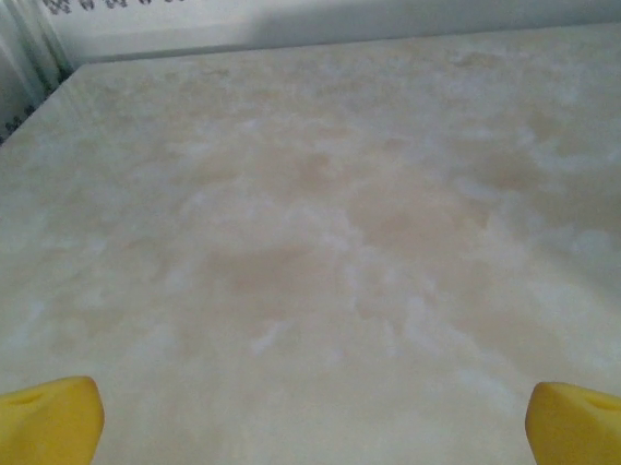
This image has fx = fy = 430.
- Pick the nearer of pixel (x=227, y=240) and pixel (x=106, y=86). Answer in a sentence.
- That would be pixel (x=227, y=240).
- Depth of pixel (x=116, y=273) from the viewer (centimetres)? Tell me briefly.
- 21.5 cm, roughly.
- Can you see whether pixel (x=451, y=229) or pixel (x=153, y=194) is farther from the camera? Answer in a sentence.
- That would be pixel (x=153, y=194).
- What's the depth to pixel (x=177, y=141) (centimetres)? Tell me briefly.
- 30.2 cm from the camera.
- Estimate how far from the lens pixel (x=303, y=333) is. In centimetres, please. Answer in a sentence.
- It's 17.9 cm away.
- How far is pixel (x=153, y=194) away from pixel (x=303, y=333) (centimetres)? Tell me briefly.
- approx 13.9 cm
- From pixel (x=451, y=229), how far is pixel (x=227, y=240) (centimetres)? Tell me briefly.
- ~11.4 cm
